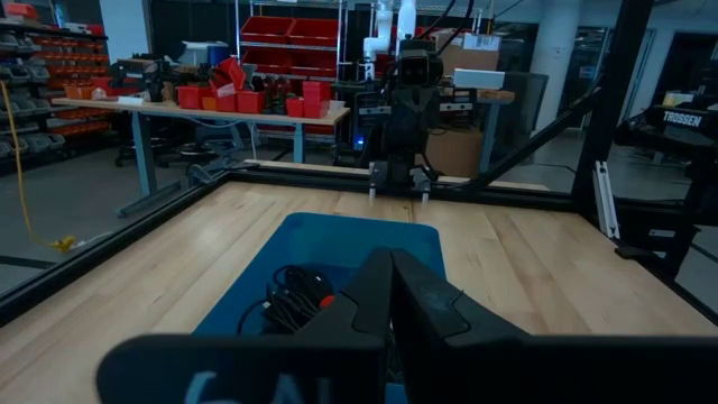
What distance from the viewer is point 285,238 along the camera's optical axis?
440 millimetres

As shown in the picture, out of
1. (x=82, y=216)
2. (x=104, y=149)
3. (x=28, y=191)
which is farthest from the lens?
(x=104, y=149)

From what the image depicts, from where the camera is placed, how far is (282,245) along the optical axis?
43.3 cm

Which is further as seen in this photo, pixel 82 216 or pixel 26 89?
pixel 26 89

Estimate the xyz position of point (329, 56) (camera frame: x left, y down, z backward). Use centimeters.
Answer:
(35.9, -165.8, -404.4)

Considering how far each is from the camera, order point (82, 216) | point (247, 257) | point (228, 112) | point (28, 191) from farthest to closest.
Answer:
point (28, 191)
point (82, 216)
point (228, 112)
point (247, 257)

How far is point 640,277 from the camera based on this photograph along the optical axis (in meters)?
0.49

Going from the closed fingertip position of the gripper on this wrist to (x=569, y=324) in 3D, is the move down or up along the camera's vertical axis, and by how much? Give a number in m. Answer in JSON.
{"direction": "down", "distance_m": 0.110}

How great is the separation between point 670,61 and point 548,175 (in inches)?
129.47

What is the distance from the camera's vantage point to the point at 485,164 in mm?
2299

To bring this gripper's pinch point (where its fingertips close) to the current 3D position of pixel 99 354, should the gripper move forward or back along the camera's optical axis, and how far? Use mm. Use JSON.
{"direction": "forward", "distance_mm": 198}

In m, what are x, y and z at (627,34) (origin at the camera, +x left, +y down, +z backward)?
(-0.454, -0.292, -0.613)

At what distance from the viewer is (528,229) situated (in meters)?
0.63

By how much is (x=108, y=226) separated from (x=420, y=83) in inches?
101.73

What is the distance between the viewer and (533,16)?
429.0cm

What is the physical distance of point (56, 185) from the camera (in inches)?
120.23

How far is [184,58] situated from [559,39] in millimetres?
4427

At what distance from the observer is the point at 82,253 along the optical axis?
0.43m

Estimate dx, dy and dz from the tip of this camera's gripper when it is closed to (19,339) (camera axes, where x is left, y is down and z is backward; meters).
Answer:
(0.311, 0.099, -0.208)

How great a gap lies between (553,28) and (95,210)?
16.355 ft

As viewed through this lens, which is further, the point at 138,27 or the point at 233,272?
the point at 138,27

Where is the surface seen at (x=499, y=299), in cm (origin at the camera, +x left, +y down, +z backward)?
(-16.3, 11.1, -42.7)

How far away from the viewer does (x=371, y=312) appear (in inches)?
2.63

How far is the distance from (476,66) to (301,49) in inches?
91.22

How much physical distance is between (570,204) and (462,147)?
5.316 feet

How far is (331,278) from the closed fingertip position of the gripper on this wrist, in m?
0.34

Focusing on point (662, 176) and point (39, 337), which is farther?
point (662, 176)
